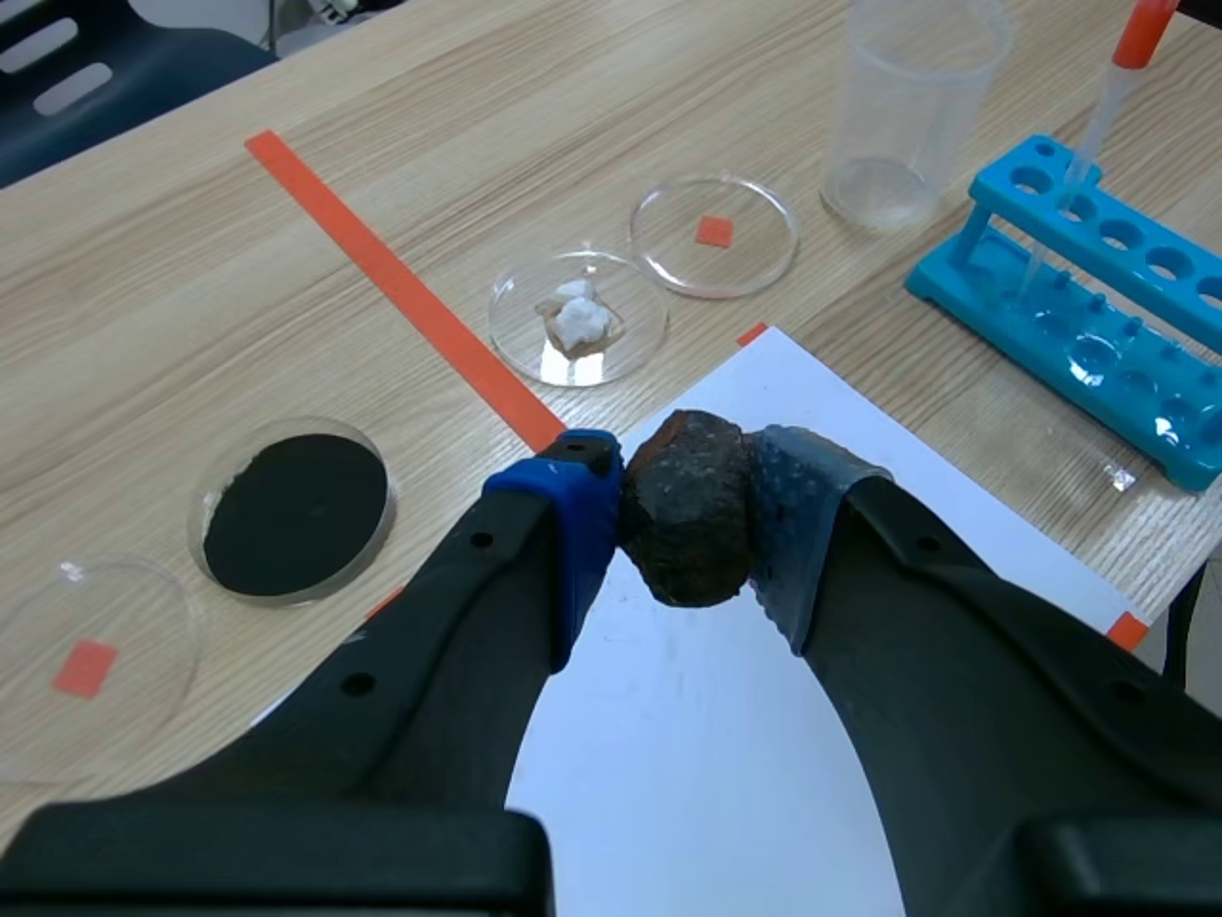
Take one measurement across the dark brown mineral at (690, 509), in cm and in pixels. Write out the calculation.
Physical span ≈ 2.2 cm
Opposite edges: (621, 509), (749, 509)
Span in the image = 749 - 621 = 128 px
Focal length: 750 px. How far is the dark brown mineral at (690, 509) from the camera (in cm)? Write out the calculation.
Distance = focal length × physical span / span in the image = 750 × 2.2 / 128 = 12.9 cm
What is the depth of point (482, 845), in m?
0.049
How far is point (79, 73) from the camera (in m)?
0.958
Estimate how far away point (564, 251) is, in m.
0.416
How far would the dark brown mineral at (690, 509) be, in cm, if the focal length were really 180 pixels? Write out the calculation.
Distance = focal length × physical span / span in the image = 180 × 2.2 / 128 = 3.1 cm
